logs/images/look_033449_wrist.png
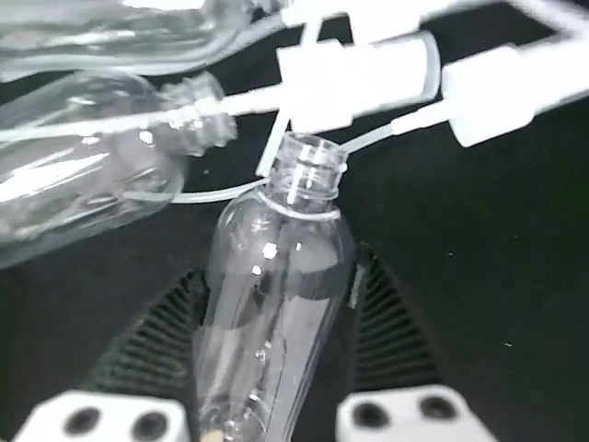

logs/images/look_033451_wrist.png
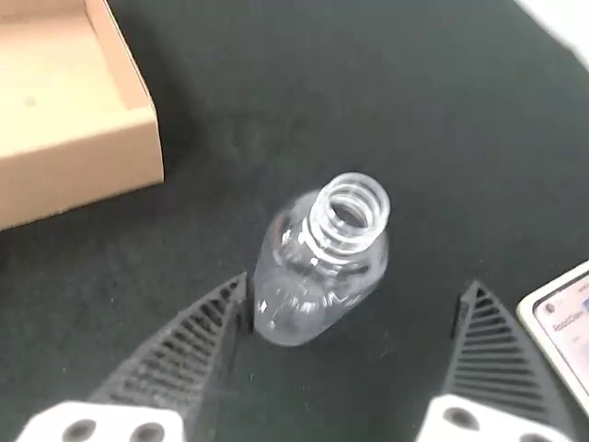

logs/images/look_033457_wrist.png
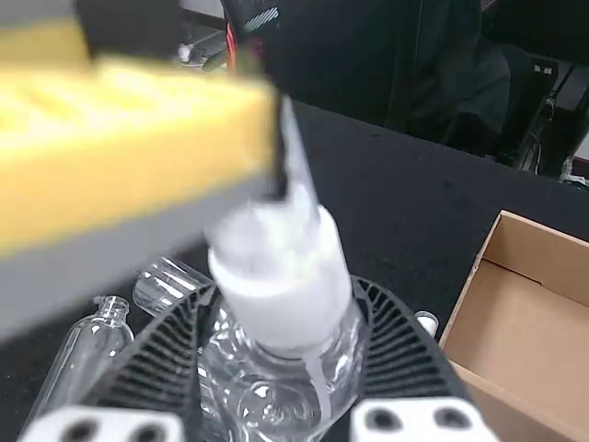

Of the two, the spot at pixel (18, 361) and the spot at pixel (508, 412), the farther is the spot at pixel (18, 361).
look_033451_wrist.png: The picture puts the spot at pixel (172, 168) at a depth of 222 mm.
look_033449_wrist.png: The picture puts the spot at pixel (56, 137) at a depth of 133 mm.
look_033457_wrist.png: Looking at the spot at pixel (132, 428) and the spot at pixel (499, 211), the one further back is the spot at pixel (499, 211).
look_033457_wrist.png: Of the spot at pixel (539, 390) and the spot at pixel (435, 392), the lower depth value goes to the spot at pixel (435, 392).
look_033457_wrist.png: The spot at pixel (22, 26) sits 69 mm from the camera.
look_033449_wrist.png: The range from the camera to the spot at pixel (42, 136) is 134 mm.
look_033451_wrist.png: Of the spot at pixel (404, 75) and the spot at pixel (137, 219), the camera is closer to the spot at pixel (137, 219).
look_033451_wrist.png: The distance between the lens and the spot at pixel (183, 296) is 196 mm.
